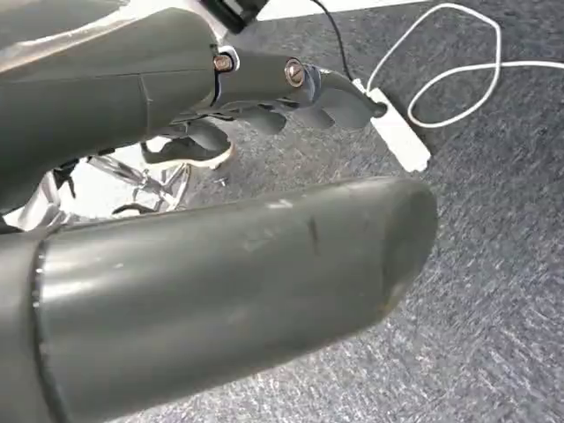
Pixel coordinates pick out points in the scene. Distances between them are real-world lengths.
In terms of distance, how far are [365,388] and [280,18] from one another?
98.5cm

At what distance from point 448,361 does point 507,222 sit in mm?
217

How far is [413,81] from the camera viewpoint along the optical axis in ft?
2.441

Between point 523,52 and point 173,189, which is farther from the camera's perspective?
point 173,189

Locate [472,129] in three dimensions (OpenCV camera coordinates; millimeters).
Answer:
(316, -137, 641)

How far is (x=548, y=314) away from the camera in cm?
49.3

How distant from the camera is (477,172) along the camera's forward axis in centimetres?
61.2

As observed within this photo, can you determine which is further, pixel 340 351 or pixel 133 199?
pixel 133 199

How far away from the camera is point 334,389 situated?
61.6 centimetres

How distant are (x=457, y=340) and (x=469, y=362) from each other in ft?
0.102

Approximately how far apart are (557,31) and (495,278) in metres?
0.409

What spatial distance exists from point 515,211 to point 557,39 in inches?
11.54

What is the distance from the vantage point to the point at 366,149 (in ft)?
2.466

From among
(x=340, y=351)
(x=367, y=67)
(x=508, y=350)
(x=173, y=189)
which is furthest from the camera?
(x=173, y=189)

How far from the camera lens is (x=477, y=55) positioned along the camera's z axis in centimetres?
68.2

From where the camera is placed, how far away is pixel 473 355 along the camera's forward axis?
52.4 centimetres

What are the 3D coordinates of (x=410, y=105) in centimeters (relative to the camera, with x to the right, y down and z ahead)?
(24.2, -20.2, 72.9)

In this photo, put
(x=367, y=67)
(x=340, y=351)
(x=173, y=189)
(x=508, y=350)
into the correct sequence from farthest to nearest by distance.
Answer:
(x=173, y=189) → (x=367, y=67) → (x=340, y=351) → (x=508, y=350)

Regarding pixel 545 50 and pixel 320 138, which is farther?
pixel 320 138

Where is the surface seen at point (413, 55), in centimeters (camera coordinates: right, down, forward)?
(26.2, -31.3, 76.5)

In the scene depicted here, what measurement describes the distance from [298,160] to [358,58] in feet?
0.871

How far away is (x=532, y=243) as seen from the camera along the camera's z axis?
0.532m

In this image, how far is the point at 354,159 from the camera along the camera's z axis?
0.762 metres
